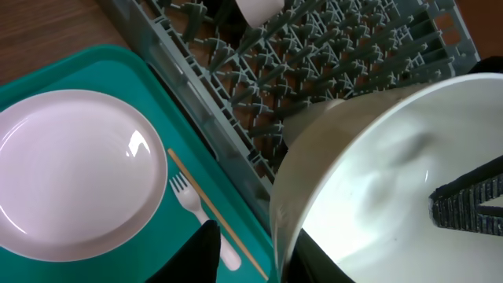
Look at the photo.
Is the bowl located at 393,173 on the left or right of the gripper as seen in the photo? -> Right.
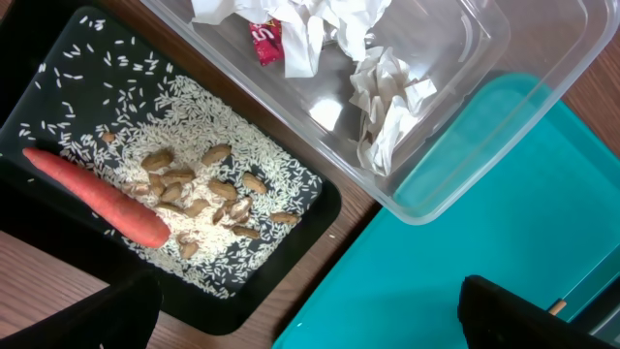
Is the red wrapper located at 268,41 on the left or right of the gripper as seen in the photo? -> Left.
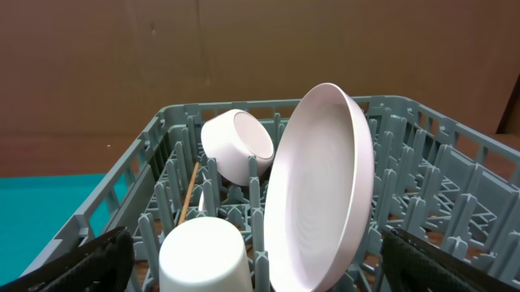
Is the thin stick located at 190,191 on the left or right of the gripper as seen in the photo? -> Left.
